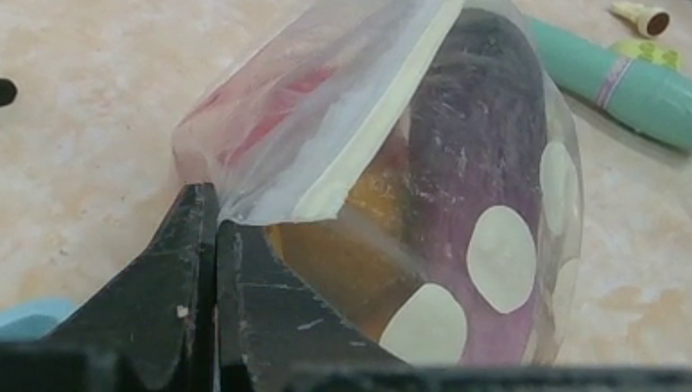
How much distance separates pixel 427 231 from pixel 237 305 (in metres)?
0.12

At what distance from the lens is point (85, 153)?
0.41 m

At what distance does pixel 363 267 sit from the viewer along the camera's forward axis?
0.19 meters

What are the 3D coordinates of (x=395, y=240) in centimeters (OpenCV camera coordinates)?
(1.1, 1.1, 20.2)

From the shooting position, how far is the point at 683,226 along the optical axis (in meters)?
0.49

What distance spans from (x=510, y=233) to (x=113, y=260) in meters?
0.21

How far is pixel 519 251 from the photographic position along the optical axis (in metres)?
0.23

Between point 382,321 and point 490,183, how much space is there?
0.06m

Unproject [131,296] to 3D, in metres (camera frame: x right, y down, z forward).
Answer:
(-0.025, 0.012, 0.090)

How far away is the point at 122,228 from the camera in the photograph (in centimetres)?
38.3

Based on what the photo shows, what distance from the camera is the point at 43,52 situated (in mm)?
458

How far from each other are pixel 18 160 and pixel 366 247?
270mm

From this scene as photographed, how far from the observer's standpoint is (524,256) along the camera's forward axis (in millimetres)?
236

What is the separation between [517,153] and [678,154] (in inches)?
13.45

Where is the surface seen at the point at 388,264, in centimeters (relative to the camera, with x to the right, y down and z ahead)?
(0.9, 1.6, 19.8)

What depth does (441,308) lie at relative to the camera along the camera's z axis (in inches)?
8.21

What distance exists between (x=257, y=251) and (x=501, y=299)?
131mm

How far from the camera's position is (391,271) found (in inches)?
7.81
